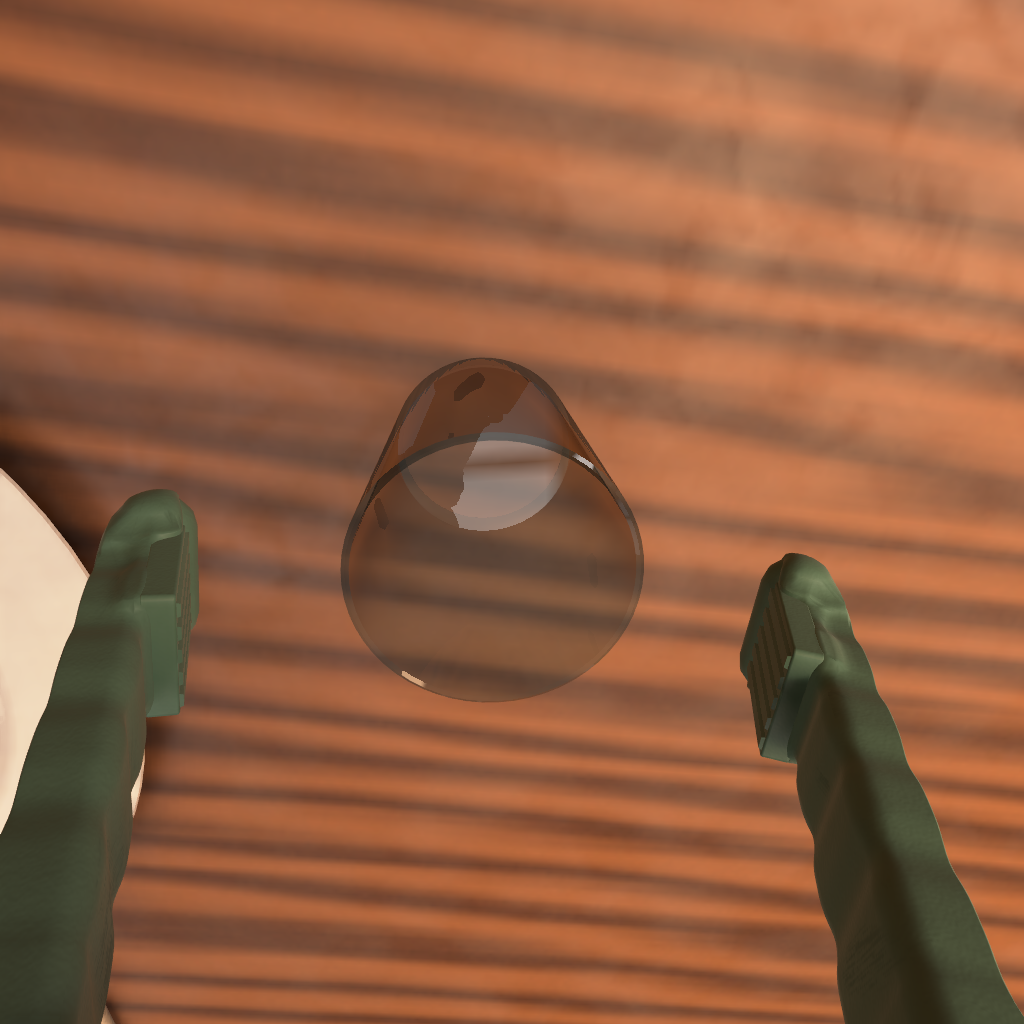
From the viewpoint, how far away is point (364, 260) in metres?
0.242

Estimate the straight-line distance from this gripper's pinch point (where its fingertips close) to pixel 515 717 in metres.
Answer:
0.155

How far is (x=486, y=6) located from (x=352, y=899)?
35.4cm

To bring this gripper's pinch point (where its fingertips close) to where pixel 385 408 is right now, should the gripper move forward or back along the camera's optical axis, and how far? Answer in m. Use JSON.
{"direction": "forward", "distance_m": 0.085}

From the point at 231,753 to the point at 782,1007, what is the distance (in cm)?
31.3

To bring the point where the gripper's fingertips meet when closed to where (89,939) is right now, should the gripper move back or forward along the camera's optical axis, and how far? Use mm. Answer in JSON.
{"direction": "back", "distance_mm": 98}

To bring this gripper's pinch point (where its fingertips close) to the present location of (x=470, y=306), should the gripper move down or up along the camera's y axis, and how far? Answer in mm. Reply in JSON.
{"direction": "up", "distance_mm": 84}

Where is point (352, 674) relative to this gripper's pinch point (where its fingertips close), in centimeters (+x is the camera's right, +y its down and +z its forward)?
(-5.7, 4.8, 12.6)

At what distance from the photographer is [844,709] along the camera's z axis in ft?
0.421

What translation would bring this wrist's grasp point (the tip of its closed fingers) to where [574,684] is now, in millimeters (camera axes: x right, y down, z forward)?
(32, 54, 134)

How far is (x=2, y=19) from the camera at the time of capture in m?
0.212

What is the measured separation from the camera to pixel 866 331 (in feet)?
0.854

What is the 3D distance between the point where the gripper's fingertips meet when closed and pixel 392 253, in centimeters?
12.3

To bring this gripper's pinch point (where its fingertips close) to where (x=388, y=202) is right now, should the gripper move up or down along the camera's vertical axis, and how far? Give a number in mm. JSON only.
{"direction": "up", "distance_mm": 112}

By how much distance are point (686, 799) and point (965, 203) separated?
10.01 inches

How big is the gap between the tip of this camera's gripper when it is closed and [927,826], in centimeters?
9.9

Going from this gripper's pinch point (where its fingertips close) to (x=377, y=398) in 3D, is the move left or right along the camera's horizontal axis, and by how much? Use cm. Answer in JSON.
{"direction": "left", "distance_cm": 3.9}

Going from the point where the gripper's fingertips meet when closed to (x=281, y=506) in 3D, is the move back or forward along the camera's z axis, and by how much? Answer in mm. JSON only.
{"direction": "forward", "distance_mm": 97}

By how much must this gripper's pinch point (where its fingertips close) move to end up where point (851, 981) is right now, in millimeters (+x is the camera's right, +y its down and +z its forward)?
(50, 43, -79)

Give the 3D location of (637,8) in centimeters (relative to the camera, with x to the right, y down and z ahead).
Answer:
(3.6, -14.5, 22.0)
